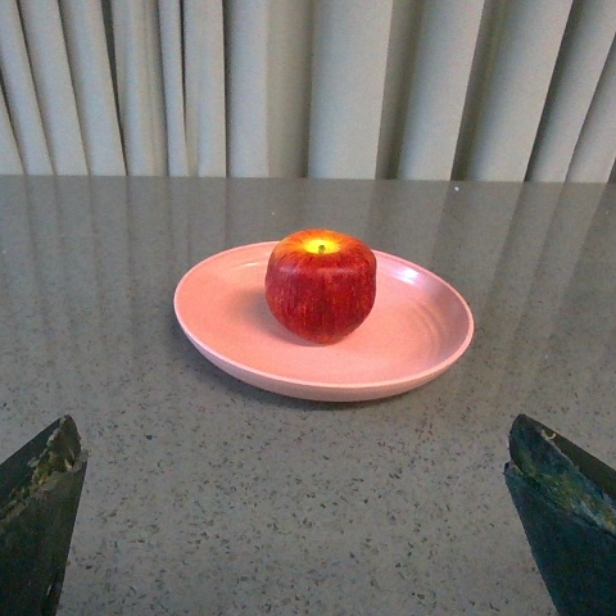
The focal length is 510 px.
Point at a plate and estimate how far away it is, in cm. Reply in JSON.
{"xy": [413, 336], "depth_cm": 34.3}
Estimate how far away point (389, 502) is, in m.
0.229
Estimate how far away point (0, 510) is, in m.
0.071
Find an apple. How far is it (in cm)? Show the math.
Location: (320, 286)
Edges: (267, 267), (373, 302)
Size in the image = sqrt((373 - 267)^2 + (302 - 267)^2) = 112 px
Actual size ≈ 7.0 cm
Depth = focal length * actual size / size in the image = 510 * 7.0 / 112 = 31.9 cm
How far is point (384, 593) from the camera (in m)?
0.192
